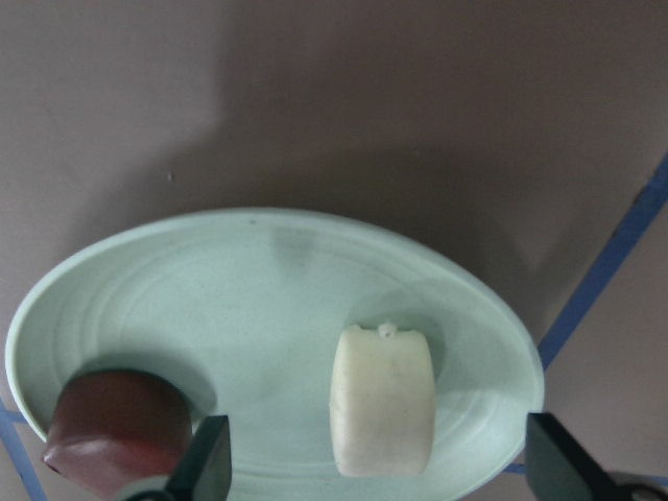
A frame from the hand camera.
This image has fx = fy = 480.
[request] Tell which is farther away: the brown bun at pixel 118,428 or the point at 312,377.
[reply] the point at 312,377
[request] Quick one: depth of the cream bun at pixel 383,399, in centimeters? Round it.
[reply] 16 centimeters
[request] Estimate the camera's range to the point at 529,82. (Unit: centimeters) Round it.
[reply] 13 centimeters
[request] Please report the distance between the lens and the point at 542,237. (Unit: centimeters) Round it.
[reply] 16 centimeters
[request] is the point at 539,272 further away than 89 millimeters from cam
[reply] yes
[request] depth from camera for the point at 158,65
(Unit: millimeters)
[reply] 127 millimeters
